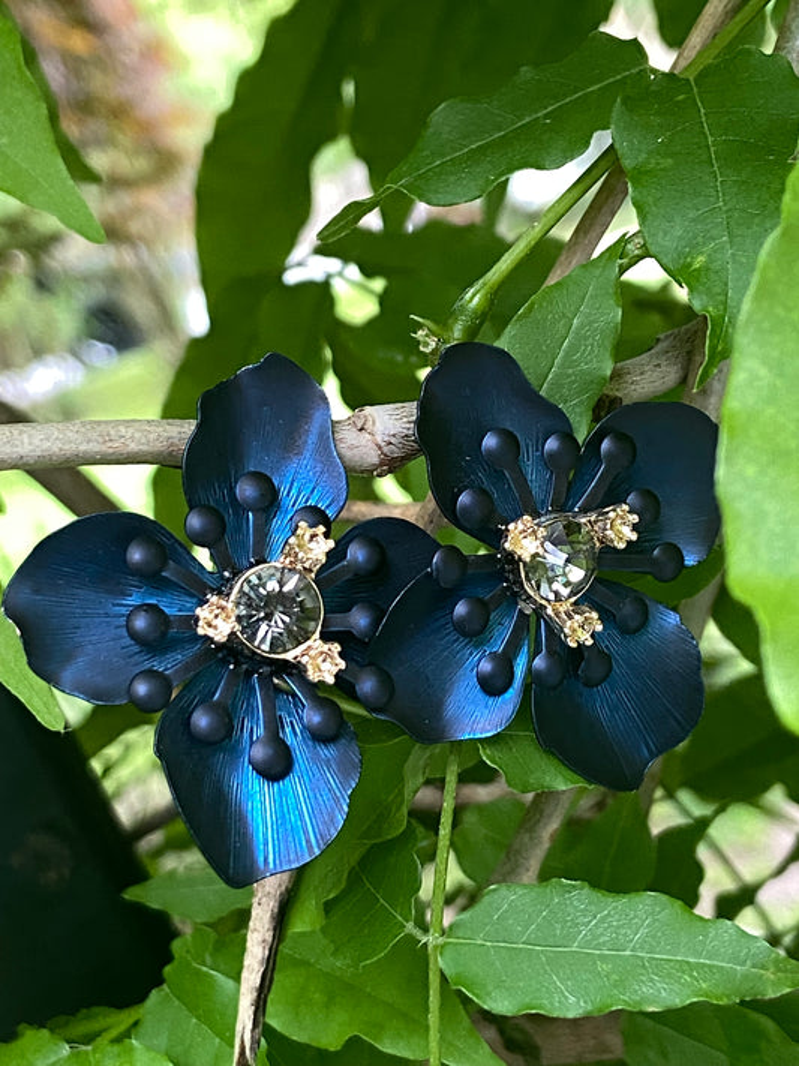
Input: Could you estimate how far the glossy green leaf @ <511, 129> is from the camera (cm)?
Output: 18.4 centimetres, roughly.
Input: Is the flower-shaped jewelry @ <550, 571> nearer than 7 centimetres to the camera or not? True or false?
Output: False.
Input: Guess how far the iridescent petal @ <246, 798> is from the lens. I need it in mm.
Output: Somewhere near 169 millimetres.
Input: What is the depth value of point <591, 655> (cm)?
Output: Somewhere near 17.6 centimetres.
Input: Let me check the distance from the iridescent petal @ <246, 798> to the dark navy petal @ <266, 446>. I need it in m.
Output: Close to 0.034 metres.
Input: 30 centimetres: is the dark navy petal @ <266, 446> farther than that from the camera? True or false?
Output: False.
